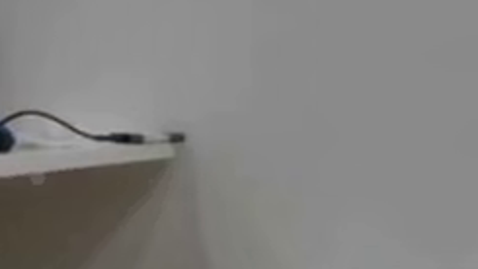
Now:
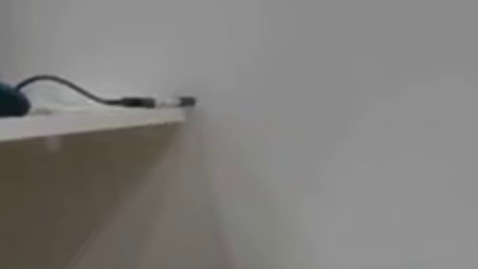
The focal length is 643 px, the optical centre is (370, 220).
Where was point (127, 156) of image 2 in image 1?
[114, 192]
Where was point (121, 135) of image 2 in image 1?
[109, 171]
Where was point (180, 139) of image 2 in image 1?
[169, 175]
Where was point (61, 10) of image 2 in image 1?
[52, 43]
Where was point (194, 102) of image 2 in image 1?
[183, 138]
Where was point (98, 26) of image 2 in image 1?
[89, 60]
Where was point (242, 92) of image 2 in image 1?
[233, 129]
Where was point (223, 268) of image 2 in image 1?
out of view
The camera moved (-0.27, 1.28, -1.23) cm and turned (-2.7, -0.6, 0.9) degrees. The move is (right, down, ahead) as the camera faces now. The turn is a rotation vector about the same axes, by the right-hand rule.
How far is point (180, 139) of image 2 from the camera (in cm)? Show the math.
In image 1: (169, 175)
Lens distortion: small
Corrected for the turn = (169, 175) rotated by (2.7, 0.6, -0.9) degrees = (175, 148)
Disparity in y = 148 - 139 = 9 px, too small to triangulate
Estimated depth ≈ 78.4 cm
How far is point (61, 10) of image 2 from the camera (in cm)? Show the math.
In image 1: (52, 43)
Lens distortion: small
Corrected for the turn = (52, 43) rotated by (2.7, 0.6, -0.9) degrees = (53, 16)
Disparity in x = 53 - 61 = -8 px, too small to triangulate
Estimated depth ≈ 78.8 cm
